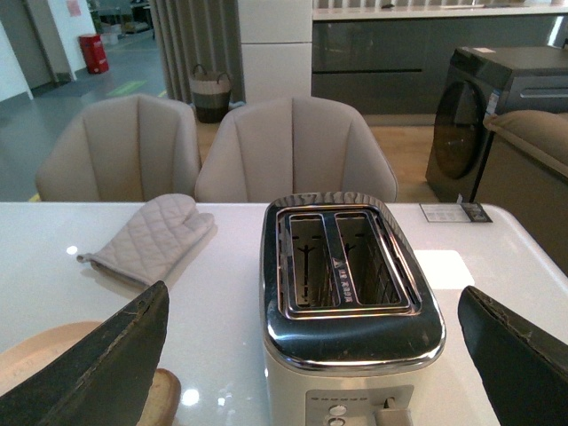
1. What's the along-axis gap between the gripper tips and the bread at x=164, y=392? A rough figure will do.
Estimated 0.15 metres.
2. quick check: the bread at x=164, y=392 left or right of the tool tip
Left, I think.
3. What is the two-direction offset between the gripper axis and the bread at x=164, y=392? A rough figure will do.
Move the gripper 0.13 metres to the left and 0.28 metres down.
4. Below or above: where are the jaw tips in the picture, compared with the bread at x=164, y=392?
The jaw tips appear above the bread at x=164, y=392 in the picture.
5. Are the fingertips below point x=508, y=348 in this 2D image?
No.
